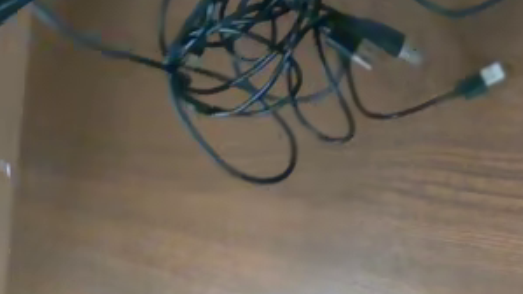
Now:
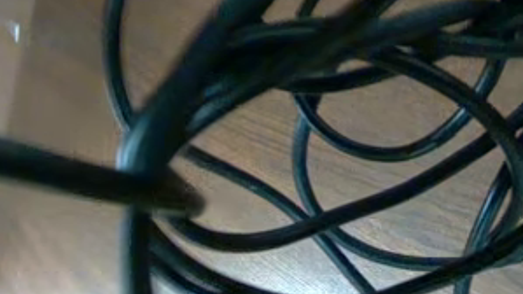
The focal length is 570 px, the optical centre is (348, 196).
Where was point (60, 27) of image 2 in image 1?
[42, 155]
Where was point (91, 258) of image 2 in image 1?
out of view
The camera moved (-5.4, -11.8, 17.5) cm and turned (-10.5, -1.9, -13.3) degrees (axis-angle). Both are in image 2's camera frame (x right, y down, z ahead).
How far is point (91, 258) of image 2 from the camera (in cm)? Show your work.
In image 1: out of view, so can't triangulate
Depth ≈ 55.3 cm
